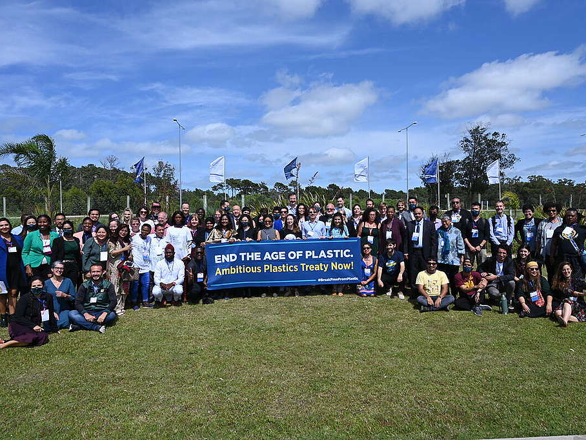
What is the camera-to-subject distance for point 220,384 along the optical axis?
474 centimetres

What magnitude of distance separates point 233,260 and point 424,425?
5.80 metres

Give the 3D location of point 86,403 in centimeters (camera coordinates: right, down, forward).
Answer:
(-190, 169, 435)

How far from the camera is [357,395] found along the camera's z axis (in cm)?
443

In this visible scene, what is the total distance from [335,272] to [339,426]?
5.50 metres

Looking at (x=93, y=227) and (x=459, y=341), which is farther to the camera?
(x=93, y=227)

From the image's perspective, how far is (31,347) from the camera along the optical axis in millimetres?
6084

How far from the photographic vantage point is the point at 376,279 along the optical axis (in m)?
9.10

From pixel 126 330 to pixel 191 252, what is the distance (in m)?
2.43

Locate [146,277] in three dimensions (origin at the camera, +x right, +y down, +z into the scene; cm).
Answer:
(-261, 102, 836)

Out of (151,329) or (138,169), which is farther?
(138,169)

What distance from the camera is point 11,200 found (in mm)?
19772

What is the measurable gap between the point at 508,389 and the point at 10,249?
692cm

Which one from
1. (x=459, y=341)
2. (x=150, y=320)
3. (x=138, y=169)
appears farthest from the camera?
(x=138, y=169)

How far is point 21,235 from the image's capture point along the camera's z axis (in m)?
7.91

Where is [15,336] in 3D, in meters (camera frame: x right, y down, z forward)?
(-3.56, 1.49, 6.08)

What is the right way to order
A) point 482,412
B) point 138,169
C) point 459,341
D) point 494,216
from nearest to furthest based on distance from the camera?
point 482,412, point 459,341, point 494,216, point 138,169

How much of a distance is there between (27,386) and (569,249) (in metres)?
7.58

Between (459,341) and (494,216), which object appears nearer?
(459,341)

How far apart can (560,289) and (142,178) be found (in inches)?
776

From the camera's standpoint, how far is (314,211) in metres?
9.81

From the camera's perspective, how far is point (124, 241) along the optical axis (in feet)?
26.8

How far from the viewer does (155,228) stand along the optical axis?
8436 mm
